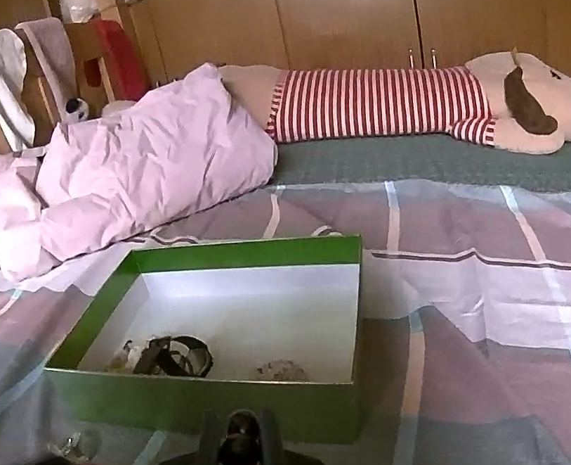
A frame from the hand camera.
- How much distance separates the camera from pixel (481, 444)?
A) 49 cm
B) 28 cm
C) 16 cm
- B
- How much distance separates the camera from pixel (159, 105)?
A) 133 cm
B) 80 cm
- B
- How much distance separates the camera from pixel (533, 217)?
A) 57 cm
B) 37 cm
C) 24 cm
- A
